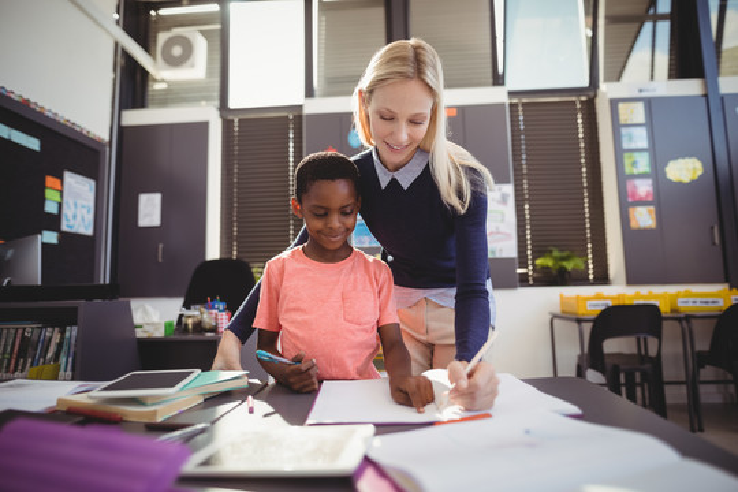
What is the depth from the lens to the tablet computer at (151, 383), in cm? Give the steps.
Edges: (90, 394), (200, 371)
Physical size across the view ~ 18.8 cm
Size in pixels = sqrt((200 - 90)**2 + (394 - 371)**2) = 112 px
Focal length ~ 410 px
Depth = focal length * physical size / size in pixels = 410 * 18.8 / 112 = 68.8 cm
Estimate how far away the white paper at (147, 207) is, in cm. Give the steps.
Edges: (149, 192), (149, 227)
Physical size across the view ~ 31.7 cm
Size in pixels = 227 - 192 = 35 px
Depth = focal length * physical size / size in pixels = 410 * 31.7 / 35 = 371.3 cm
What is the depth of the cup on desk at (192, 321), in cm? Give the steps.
Edges: (191, 308), (191, 334)
Physical size across the view ~ 13.1 cm
Size in pixels = 334 - 308 = 26 px
Depth = focal length * physical size / size in pixels = 410 * 13.1 / 26 = 206.6 cm
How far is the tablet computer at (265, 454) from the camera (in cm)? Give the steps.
Edges: (192, 454), (365, 453)
Physical size across the view ~ 19.6 cm
Size in pixels = sqrt((365 - 192)**2 + (454 - 453)**2) = 173 px
Depth = focal length * physical size / size in pixels = 410 * 19.6 / 173 = 46.5 cm
